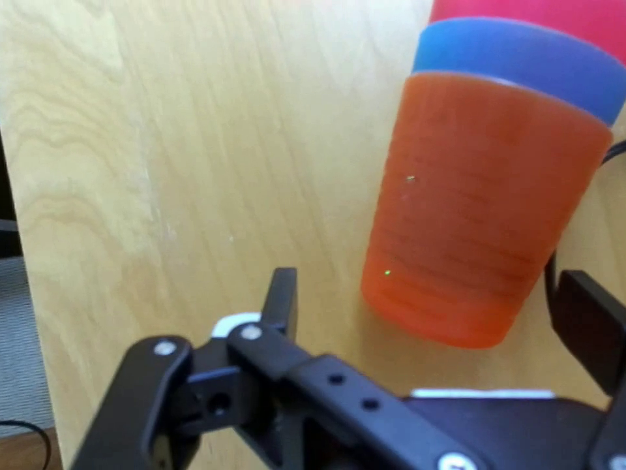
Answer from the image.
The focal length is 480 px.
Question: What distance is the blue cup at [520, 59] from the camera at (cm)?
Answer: approx. 13.3 centimetres

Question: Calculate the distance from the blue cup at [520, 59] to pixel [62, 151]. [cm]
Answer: approx. 20.6 centimetres

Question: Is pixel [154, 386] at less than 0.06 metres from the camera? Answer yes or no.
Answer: no

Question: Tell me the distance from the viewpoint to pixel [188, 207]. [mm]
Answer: approx. 227 millimetres

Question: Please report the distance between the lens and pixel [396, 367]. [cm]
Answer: approx. 21.3 centimetres

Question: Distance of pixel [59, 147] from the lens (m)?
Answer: approx. 0.235 metres

